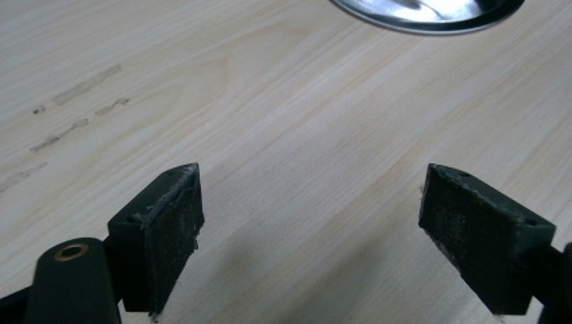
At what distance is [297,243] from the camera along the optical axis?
0.397ft

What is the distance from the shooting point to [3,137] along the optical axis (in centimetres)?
15.1

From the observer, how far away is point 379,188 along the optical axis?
13.1 centimetres

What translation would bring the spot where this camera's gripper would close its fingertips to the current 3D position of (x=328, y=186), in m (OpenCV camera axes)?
(0.009, 0.004, 0.019)

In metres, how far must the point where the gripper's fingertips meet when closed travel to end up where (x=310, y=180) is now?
0.021

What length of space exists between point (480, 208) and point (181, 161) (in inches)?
4.73

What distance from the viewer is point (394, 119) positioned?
148 mm

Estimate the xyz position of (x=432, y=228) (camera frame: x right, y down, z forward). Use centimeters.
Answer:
(4.5, 2.1, 9.0)

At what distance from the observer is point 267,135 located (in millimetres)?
146

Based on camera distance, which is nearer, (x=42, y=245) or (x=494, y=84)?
(x=42, y=245)

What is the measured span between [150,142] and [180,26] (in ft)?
0.289

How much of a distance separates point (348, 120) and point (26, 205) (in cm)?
15.6

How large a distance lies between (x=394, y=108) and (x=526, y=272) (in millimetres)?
102

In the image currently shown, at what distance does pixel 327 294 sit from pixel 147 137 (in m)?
0.113

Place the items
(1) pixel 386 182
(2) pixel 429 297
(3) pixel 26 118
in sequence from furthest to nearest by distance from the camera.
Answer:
(3) pixel 26 118, (1) pixel 386 182, (2) pixel 429 297

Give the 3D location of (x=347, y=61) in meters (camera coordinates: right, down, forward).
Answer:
(0.035, -0.058, 0.169)

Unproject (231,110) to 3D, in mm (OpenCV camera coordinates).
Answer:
(-29, -27, 154)

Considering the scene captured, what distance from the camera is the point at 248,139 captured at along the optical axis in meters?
0.145

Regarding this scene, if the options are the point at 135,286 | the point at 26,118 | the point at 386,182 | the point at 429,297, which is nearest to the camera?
the point at 135,286

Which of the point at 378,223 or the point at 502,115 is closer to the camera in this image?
the point at 378,223

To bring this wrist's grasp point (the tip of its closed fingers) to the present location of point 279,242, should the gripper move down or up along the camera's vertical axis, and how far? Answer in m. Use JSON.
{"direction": "down", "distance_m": 0.026}

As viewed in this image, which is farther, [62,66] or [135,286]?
[62,66]

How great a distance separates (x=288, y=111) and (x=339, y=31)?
0.226 feet

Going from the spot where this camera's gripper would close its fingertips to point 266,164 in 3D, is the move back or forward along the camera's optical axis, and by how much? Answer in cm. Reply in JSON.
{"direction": "forward", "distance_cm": 2.5}

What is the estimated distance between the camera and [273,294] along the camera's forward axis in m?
0.112

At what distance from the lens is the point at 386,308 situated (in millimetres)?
109

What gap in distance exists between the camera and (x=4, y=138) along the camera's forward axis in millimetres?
151
